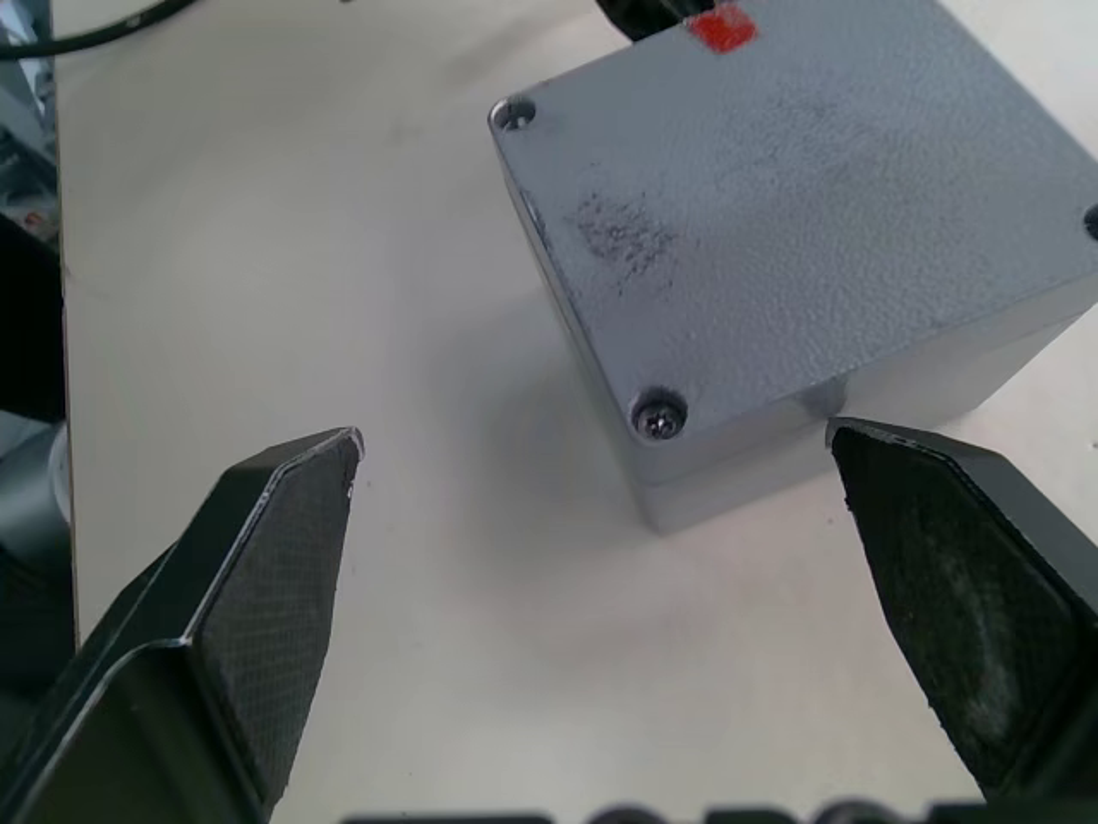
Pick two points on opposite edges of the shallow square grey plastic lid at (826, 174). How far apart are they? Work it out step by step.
Real span ~ 7.9 cm
Opposite edges: (554, 286), (1026, 93)
Span in the image = sqrt((1026 - 554)**2 + (286 - 93)**2) = 510 px
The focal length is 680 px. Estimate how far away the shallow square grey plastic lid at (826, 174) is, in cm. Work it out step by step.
Depth = focal length * real span / span in the image = 680 * 7.9 / 510 = 10.5 cm
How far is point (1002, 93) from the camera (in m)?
0.105
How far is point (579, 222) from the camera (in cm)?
11.2
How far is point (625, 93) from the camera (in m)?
0.121
